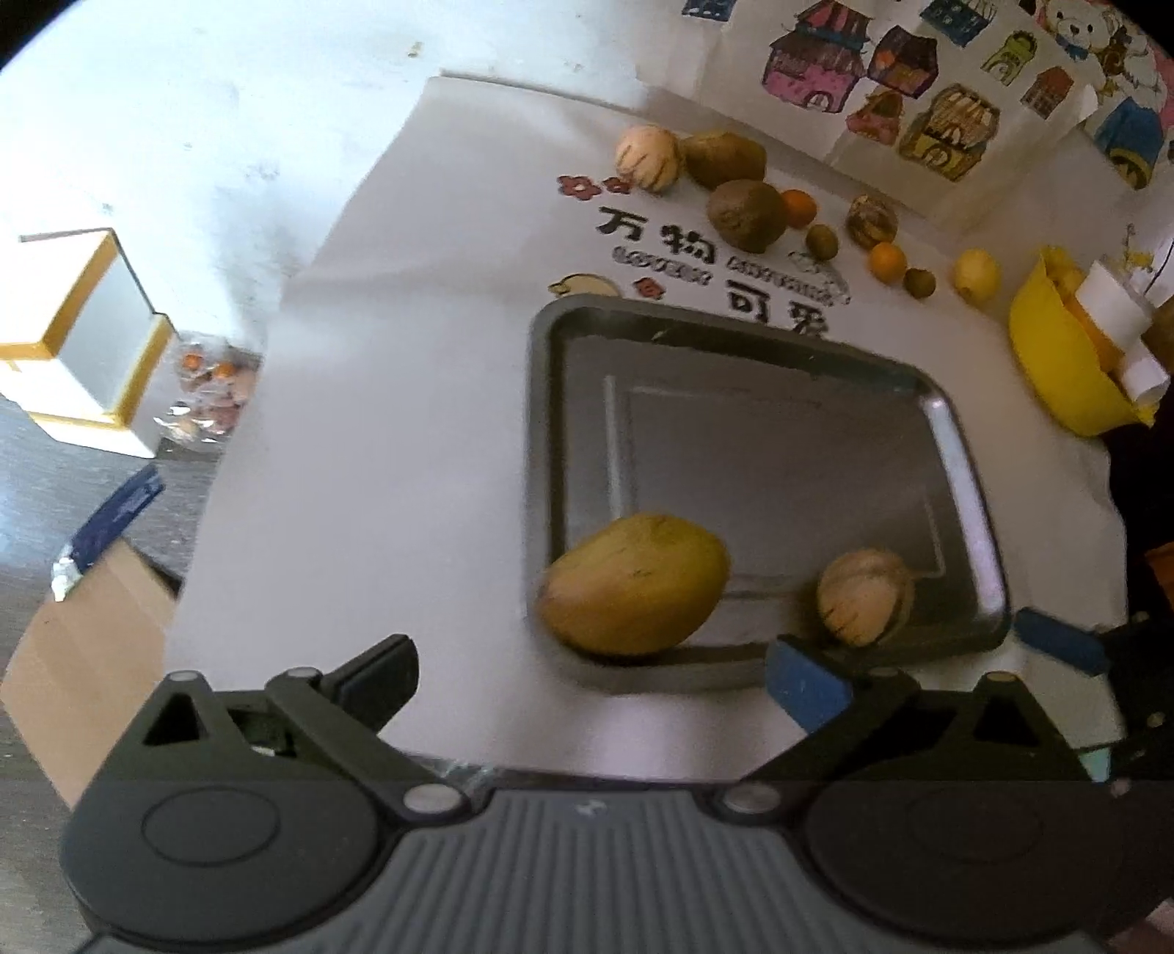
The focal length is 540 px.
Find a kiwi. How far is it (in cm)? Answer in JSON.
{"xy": [748, 213], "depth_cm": 31.7}
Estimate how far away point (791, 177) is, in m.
0.414
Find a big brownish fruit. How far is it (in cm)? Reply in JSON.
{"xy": [642, 584], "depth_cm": 19.0}
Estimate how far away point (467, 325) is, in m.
0.274
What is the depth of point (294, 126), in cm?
40.7
